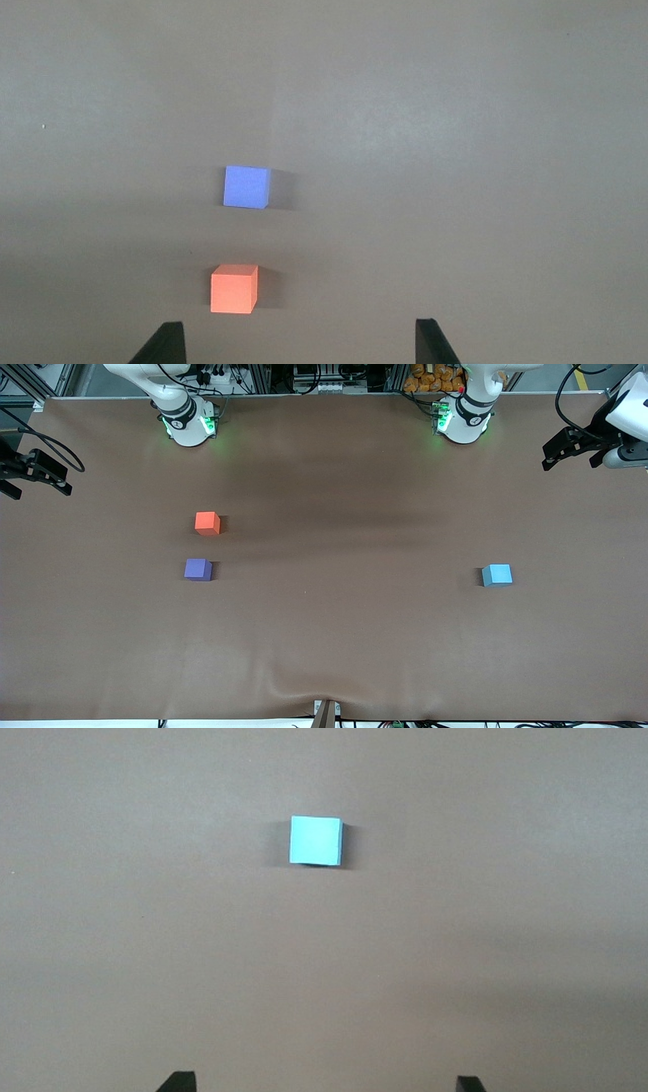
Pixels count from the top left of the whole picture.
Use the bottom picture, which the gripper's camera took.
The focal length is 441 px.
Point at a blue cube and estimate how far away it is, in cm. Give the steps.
Pixel: (319, 842)
Endpoints: (290, 840), (343, 842)
Apparent span = √((343 - 290)² + (842 - 840)²) = 53 px
Real span ≈ 6.6 cm
Depth = focal length × real span / apparent span = 441 × 6.6 / 53 = 54.9 cm
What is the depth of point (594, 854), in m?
0.594
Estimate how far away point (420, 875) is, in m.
0.608
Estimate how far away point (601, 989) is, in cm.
62.1
